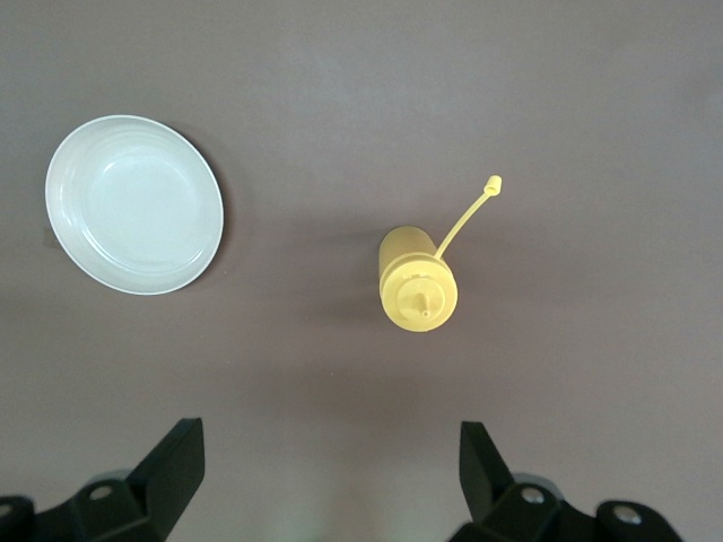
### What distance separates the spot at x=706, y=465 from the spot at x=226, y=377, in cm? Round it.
Close to 64cm.

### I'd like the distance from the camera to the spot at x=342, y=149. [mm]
Maybe 482mm.

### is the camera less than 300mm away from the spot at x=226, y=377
No

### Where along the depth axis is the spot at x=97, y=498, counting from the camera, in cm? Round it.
Roughly 10cm.

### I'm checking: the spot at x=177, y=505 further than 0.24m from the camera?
No

